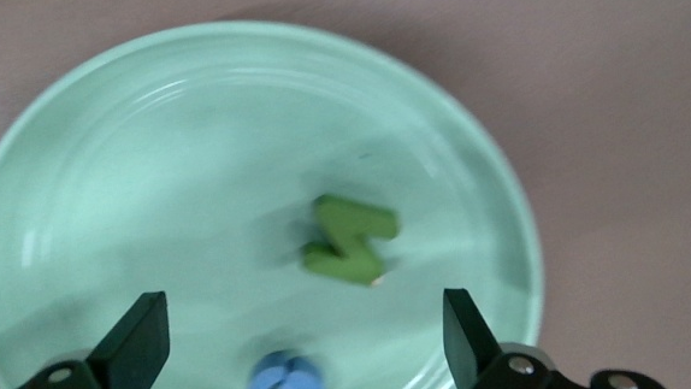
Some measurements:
(1) As seen by the hand camera, should the hand move up or down to line up on the small blue letter at pixel [287, 383]?
Solution: Down, in the camera frame.
